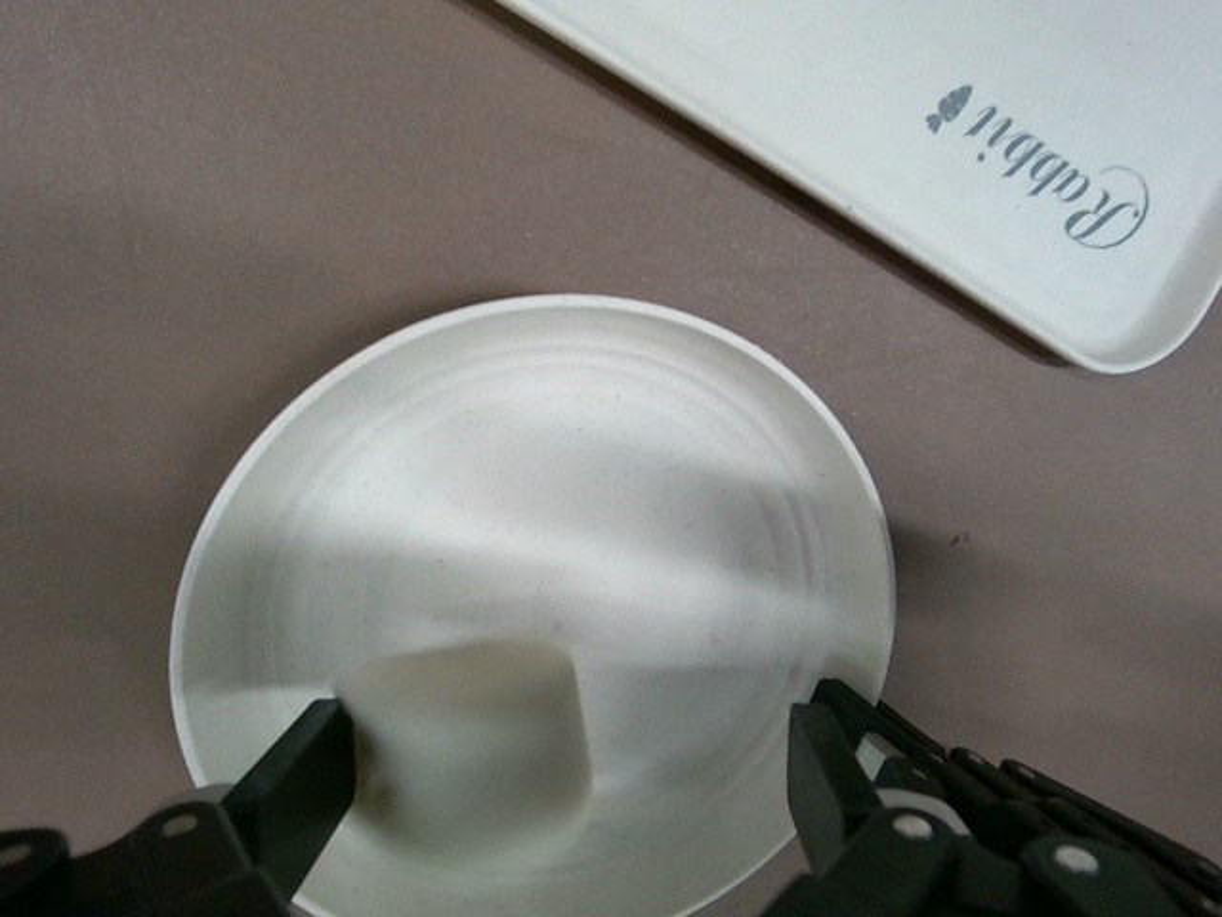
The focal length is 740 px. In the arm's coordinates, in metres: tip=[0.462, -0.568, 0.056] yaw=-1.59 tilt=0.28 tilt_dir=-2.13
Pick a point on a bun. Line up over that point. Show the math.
Bun: at (480, 736)
Going straight down, the gripper lands at: (557, 705)
Error right in the image ≈ -0.019 m
Error up in the image ≈ 0.007 m (measured in the arm's xy plane; from this camera angle, the point appears below the landing spot)
Image right, in the arm's axes = (cos(yaw), sin(yaw)) = (cos(-1.59), sin(-1.59)) = (-0.019, -1.000)
Image up, in the arm's axes = (-sin(yaw), cos(yaw)) = (1.000, -0.019)
Move = error right · image right + error up · image up = -0.019 · (-0.019, -1.000) + 0.007 · (1.000, -0.019) = (0.007, 0.019) m
New position = tip + move = (0.462, -0.568) + (0.007, 0.019) = (0.469, -0.549) m
Length of the move = √(0.007² + 0.019²) = 0.02025 m
Lined up to begin with (within 0.02 m)? 0.02025 ≥ 0.02, so no
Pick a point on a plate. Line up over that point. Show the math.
Plate: at (575, 476)
Going straight down, the gripper lands at: (557, 705)
Error right in the image ≈ 0.013 m
Error up in the image ≈ 0.048 m
Image right, in the arm's axes = (cos(yaw), sin(yaw)) = (cos(-1.59), sin(-1.59)) = (-0.019, -1.000)
Image up, in the arm's axes = (-sin(yaw), cos(yaw)) = (1.000, -0.019)
Move = error right · image right + error up · image up = 0.013 · (-0.019, -1.000) + 0.048 · (1.000, -0.019) = (0.048, -0.014) m
New position = tip + move = (0.462, -0.568) + (0.048, -0.014) = (0.510, -0.582) m
Length of the move = √(0.048² + (-0.014)²) = 0.050 m
Lined up to begin with (within 0.02 m)? 0.050 ≥ 0.02, so no
